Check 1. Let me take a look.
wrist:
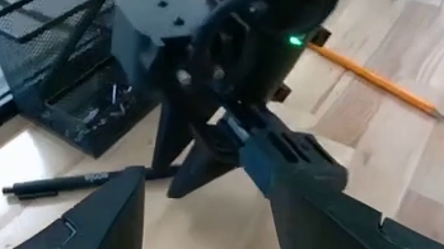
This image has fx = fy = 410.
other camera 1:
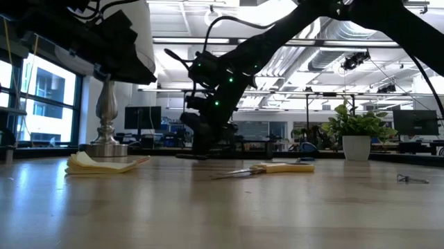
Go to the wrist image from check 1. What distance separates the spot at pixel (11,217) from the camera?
29cm
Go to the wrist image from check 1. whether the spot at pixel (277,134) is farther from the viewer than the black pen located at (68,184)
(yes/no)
no
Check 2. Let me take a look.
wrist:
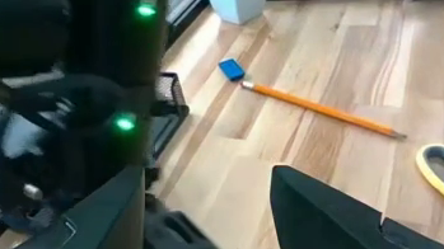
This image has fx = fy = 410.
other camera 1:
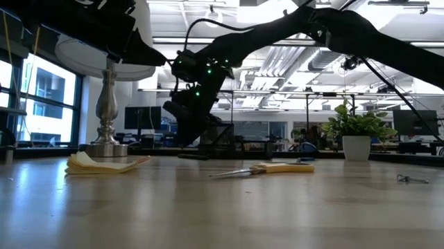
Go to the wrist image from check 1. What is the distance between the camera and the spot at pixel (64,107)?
35cm
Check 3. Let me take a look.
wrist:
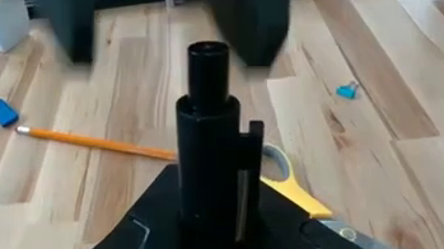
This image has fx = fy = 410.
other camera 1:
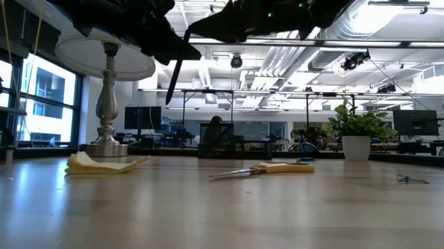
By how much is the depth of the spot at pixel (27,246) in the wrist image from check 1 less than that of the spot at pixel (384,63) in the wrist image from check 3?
38cm
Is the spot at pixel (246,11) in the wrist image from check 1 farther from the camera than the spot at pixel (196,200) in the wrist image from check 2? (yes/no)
no
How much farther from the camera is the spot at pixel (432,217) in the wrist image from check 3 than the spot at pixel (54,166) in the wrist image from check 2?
12cm
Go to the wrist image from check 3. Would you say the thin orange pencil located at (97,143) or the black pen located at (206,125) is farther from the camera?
the thin orange pencil
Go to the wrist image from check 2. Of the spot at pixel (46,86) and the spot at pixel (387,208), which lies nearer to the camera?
the spot at pixel (46,86)
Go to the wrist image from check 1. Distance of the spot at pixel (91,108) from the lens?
35cm
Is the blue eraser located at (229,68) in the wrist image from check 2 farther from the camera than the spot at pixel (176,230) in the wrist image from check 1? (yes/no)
yes
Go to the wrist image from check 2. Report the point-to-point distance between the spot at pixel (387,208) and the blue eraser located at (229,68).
26cm
